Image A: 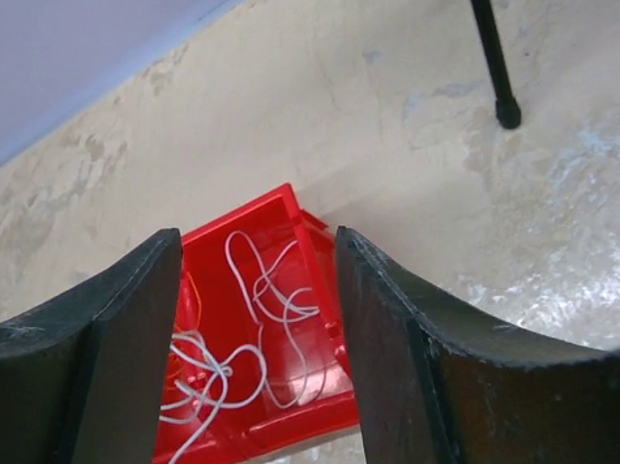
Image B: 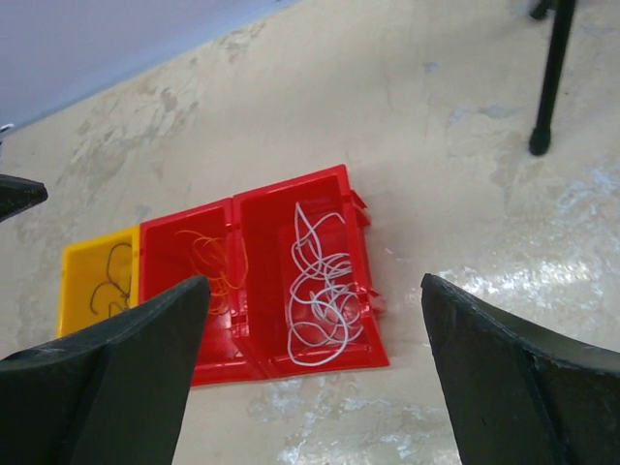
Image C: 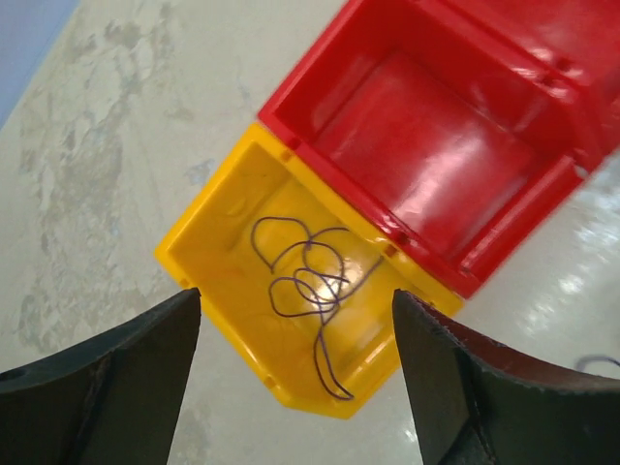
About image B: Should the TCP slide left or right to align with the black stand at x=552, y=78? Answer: right
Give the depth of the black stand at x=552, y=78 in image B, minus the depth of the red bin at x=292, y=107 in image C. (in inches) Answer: 1.8in
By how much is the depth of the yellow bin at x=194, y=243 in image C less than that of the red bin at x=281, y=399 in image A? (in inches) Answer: 5.9in
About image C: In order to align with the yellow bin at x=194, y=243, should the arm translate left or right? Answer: left
